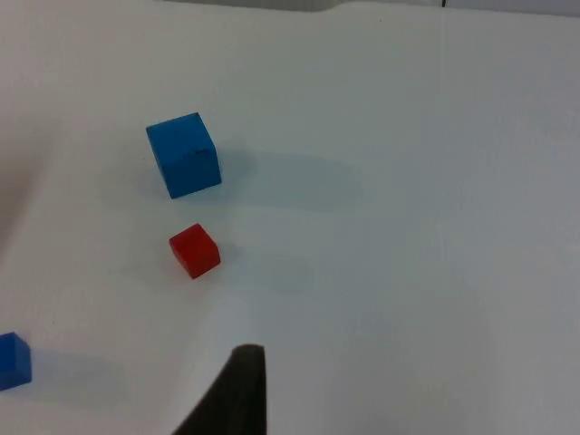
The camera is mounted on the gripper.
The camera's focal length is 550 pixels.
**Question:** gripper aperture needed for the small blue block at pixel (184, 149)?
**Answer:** 1.9 inches

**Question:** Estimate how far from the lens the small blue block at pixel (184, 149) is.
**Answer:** 18.4 inches

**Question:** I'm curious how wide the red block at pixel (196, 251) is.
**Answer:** 1.2 inches

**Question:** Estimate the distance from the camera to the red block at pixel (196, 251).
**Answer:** 17.4 inches

